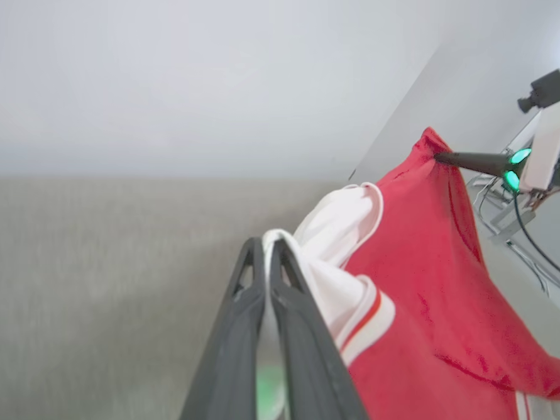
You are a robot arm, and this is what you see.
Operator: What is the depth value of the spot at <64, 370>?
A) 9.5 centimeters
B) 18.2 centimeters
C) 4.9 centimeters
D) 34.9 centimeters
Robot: B
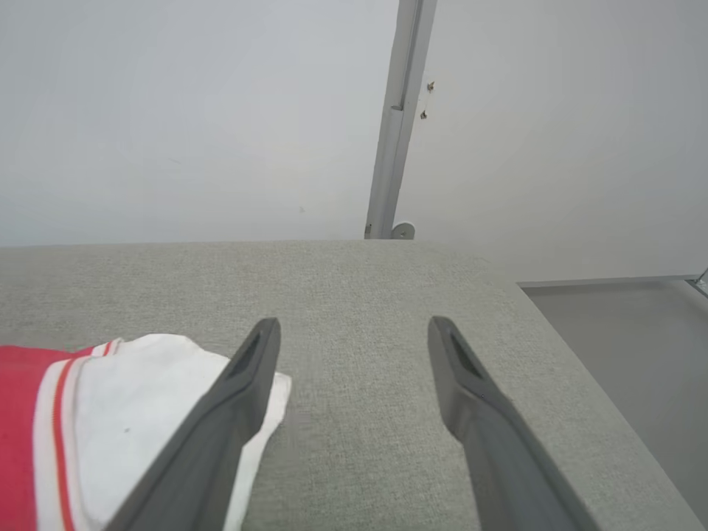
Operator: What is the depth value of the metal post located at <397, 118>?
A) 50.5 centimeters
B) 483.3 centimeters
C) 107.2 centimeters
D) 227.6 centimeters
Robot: A
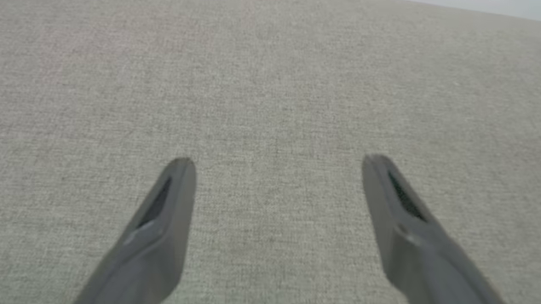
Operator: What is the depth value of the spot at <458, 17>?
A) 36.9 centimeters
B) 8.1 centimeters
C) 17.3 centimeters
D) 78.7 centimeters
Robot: A
